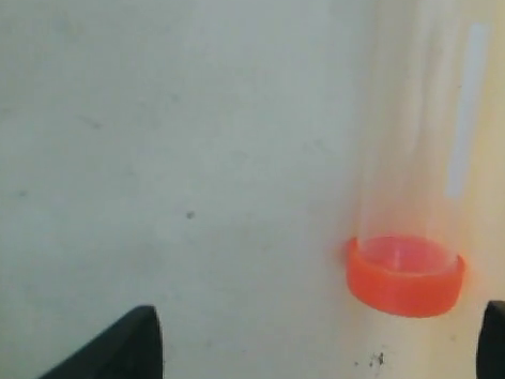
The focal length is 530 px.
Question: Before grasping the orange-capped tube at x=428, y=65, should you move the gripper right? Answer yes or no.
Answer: Yes

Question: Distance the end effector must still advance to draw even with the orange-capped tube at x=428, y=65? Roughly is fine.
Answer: Roughly 5 centimetres ahead of the tips.

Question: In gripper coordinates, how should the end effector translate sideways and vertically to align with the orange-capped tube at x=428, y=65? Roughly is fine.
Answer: Move 3 centimetres right and 6 centimetres up.

